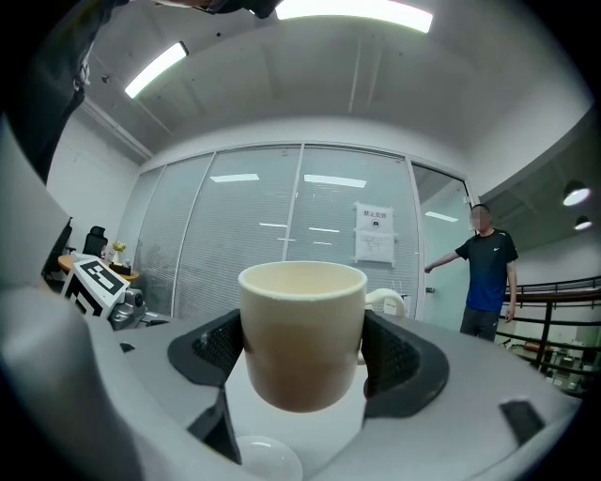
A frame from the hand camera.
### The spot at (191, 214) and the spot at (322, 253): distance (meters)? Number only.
1.37

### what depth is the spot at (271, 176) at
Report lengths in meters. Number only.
1.24

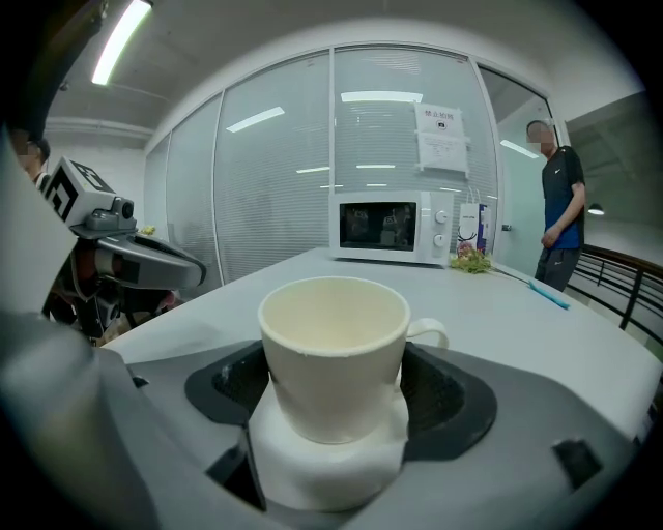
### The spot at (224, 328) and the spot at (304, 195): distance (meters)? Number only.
0.94

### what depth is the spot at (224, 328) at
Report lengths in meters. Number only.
0.19

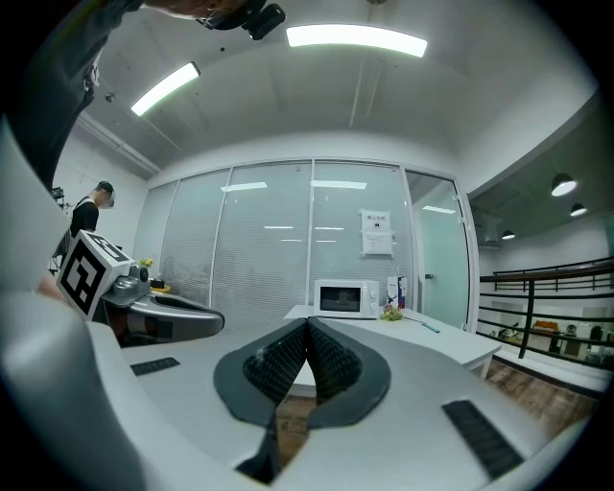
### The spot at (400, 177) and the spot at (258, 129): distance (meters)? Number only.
2.09

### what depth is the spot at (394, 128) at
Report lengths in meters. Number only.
1.59

